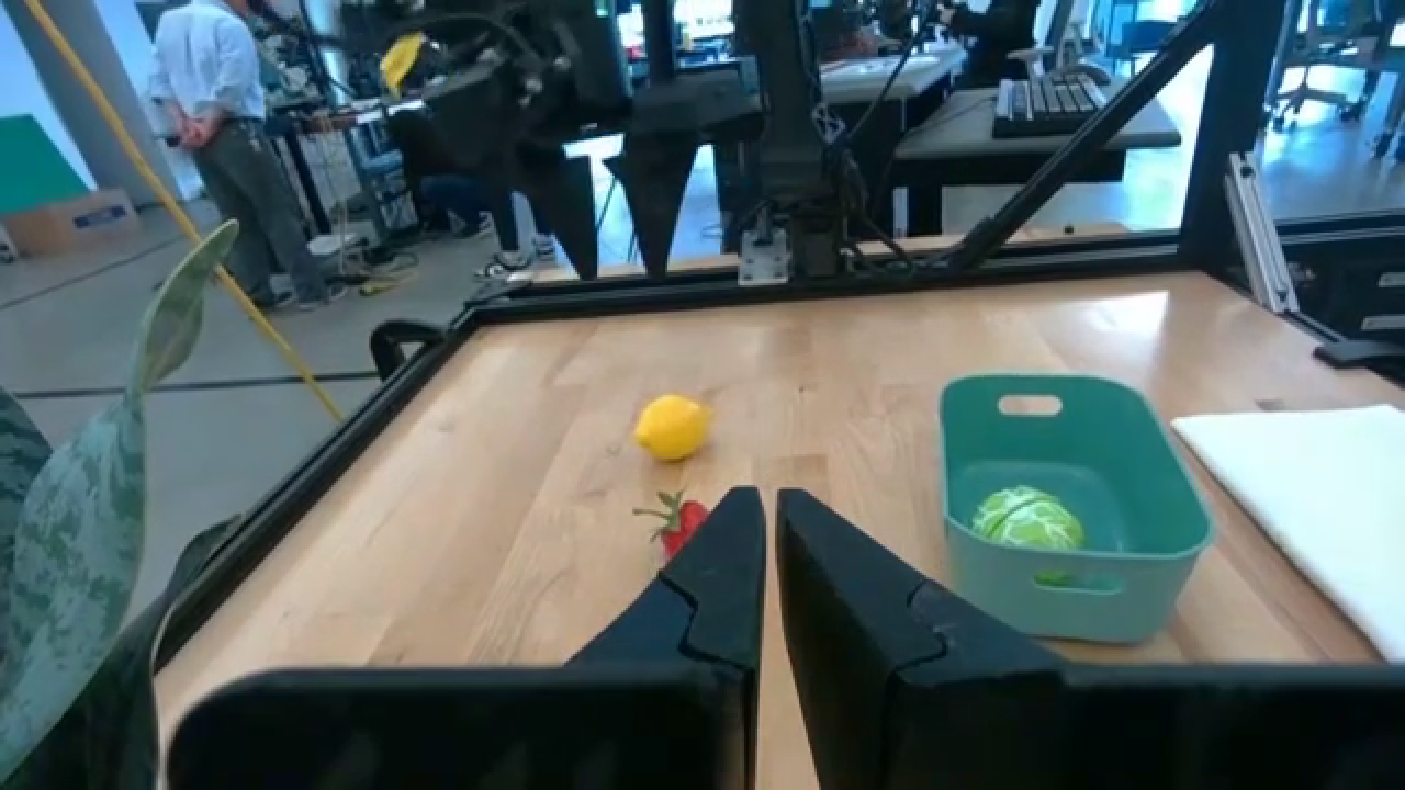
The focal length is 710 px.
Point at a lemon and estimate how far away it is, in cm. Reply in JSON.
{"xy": [675, 420], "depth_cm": 46.3}
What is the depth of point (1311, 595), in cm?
31.5
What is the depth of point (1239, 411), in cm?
45.0
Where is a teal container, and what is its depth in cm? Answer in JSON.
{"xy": [1061, 435], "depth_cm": 40.7}
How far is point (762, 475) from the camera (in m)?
0.452
